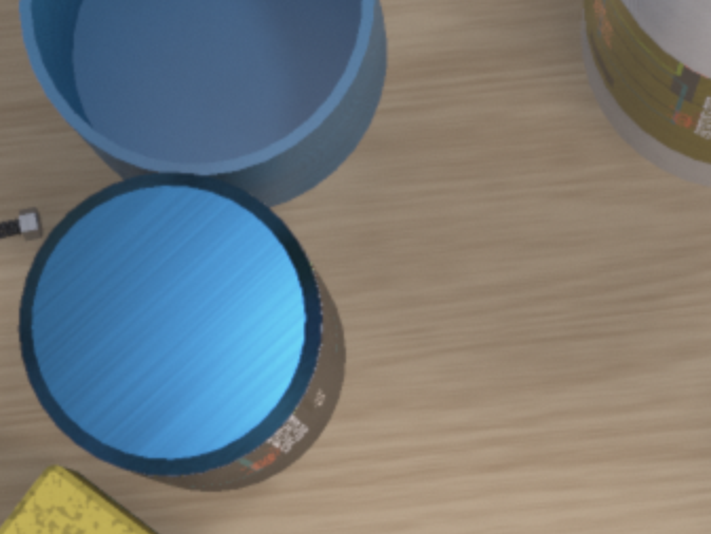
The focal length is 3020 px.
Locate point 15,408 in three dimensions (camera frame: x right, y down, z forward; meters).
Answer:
(-0.094, 0.039, 0.837)

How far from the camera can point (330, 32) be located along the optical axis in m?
0.840

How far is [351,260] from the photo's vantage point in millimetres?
837

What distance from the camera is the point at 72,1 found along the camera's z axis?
0.832 meters

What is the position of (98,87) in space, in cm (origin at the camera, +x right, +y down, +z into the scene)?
(-7.2, -5.0, 84.2)

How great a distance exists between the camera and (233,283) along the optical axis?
727mm

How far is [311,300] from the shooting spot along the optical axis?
72.7 centimetres

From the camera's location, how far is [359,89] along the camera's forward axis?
0.784 m

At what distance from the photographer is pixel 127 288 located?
2.389ft

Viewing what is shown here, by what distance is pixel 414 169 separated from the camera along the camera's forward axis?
839mm

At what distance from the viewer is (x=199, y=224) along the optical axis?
28.70 inches

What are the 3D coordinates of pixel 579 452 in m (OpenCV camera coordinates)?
(0.061, 0.051, 0.828)
